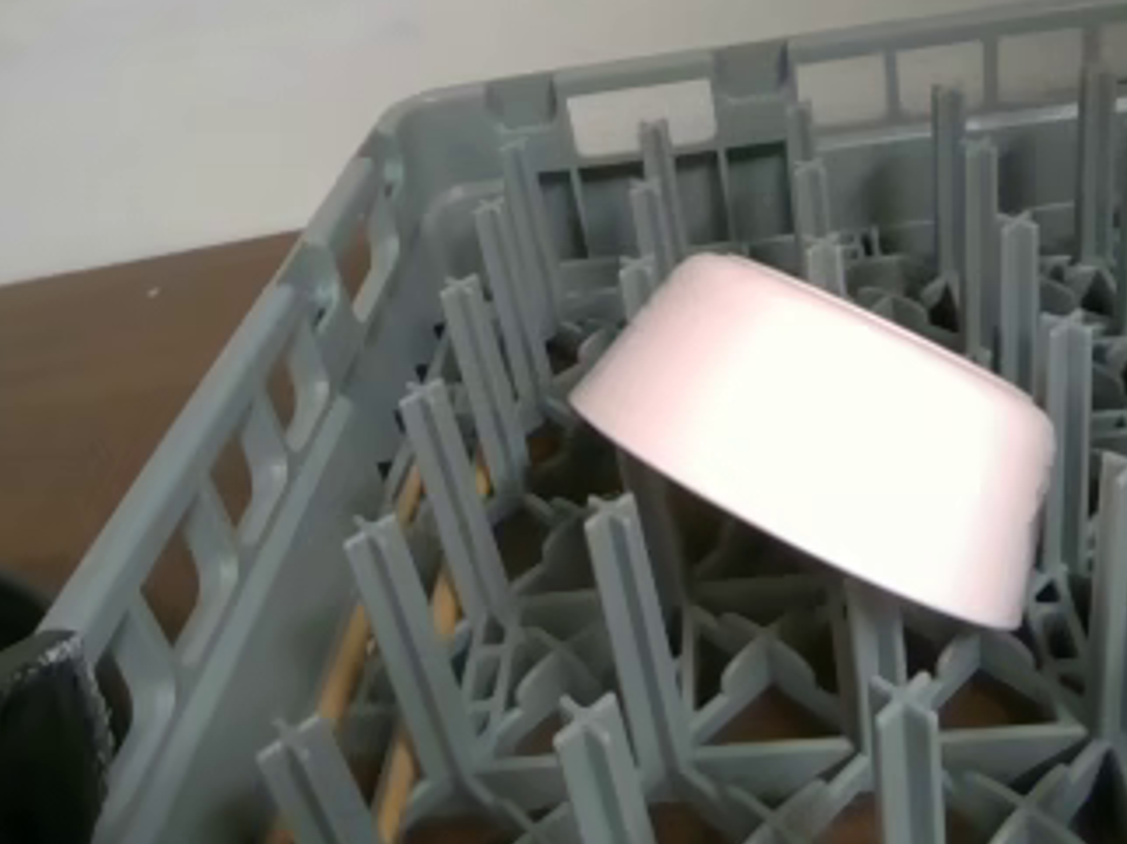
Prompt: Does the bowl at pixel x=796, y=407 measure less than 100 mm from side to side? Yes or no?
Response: yes

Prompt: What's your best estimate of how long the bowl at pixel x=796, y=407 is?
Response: 103 mm

